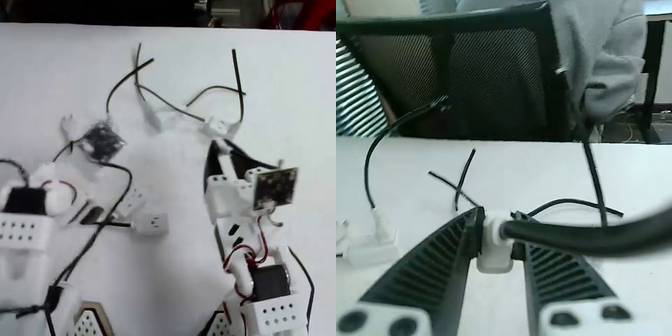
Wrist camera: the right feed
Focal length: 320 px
Query: Determine whether point 582,308 is located at a distance greater than 50 mm from the camera.
A: No B: Yes
Result: B: Yes
Query: What is the true 3D distance from the slim white plug at 376,222 to point 453,146?
A: 199 mm B: 336 mm
Result: A: 199 mm
Query: Distance from camera: which is greater, point 351,293 or point 465,201?
A: point 351,293 B: point 465,201
Result: B: point 465,201
Query: How do point 494,241 and the slim white plug at 376,222 compare, which is closer to the camera?
A: the slim white plug at 376,222 B: point 494,241
Result: B: point 494,241
Query: Please tell me the depth of point 453,146 as seen from the camera.
A: 254 mm B: 472 mm C: 137 mm
Result: B: 472 mm
Query: Identify the one closer to the camera: point 590,195 or point 568,16.
A: point 590,195 B: point 568,16
Result: A: point 590,195
Query: what's the real distance point 351,293 to point 590,195
A: 254 mm B: 504 mm
Result: A: 254 mm
